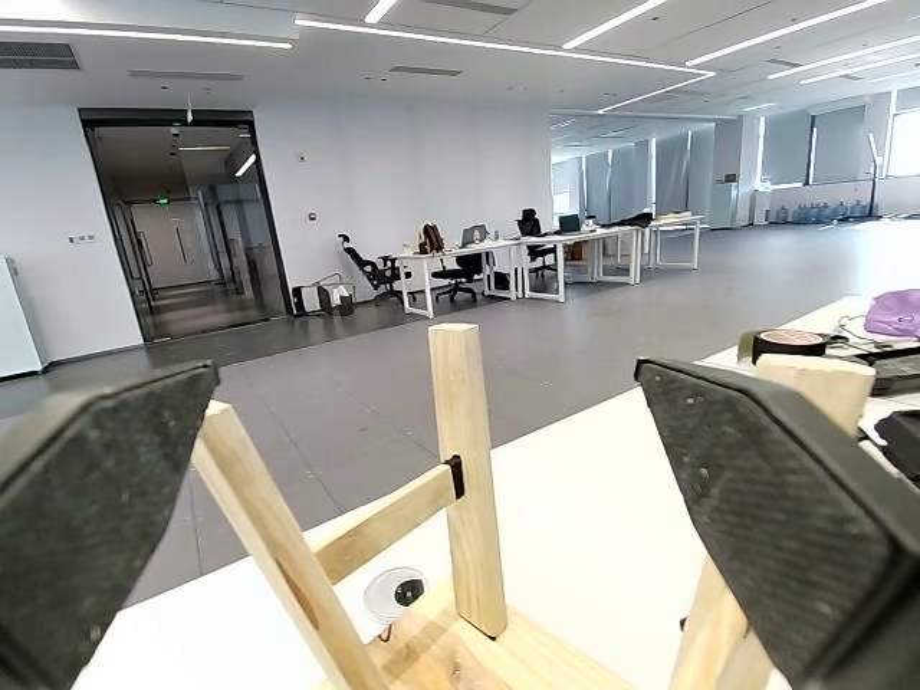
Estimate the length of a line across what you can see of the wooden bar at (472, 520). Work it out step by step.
True span ≈ 21.6 cm
Endpoints: (452, 323), (484, 631)
Span in the image = sqrt((484 - 452)^2 + (631 - 323)^2) = 310 px
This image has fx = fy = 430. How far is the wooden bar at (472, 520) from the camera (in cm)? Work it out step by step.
Depth = focal length * true span / span in the image = 430 * 21.6 / 310 = 30.0 cm
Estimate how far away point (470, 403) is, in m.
0.279
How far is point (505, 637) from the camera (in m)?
0.304
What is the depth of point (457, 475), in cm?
28.4
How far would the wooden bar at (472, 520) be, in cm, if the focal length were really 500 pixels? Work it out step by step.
Depth = focal length * true span / span in the image = 500 * 21.6 / 310 = 34.8 cm
